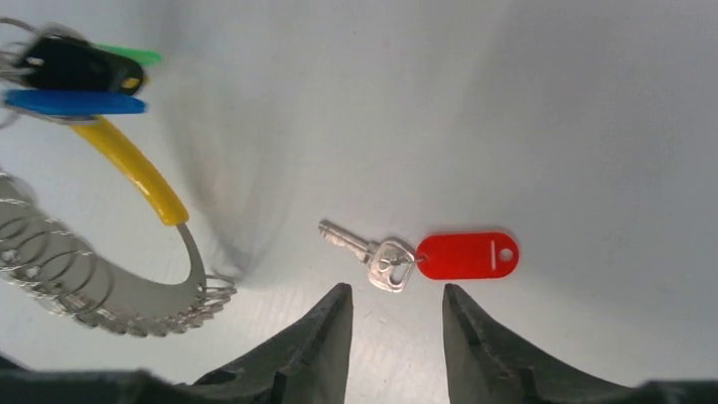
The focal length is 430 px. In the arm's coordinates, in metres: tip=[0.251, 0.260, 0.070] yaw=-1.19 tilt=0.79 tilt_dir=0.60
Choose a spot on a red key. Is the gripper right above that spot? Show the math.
Red key: pixel (455, 256)
Spot straight below the gripper: (424, 261)
Gap right in the image ≈ 0.015 m
Gap up in the image ≈ 0.004 m
Image right, in the arm's axes = (cos(yaw), sin(yaw)) = (cos(-1.19), sin(-1.19)) = (0.372, -0.928)
Image up, in the arm's axes = (-sin(yaw), cos(yaw)) = (0.928, 0.372)
Move = gap right * image right + gap up * image up = 0.015 * (0.372, -0.928) + 0.004 * (0.928, 0.372) = (0.009, -0.012) m
Target = tip + move = (0.251, 0.260) + (0.009, -0.012) = (0.260, 0.248) m
Length of the move = sqrt(0.009^2 + (-0.012)^2) = 0.015 m
Lined up (within 0.02 m)? 0.015 < 0.02, so yes
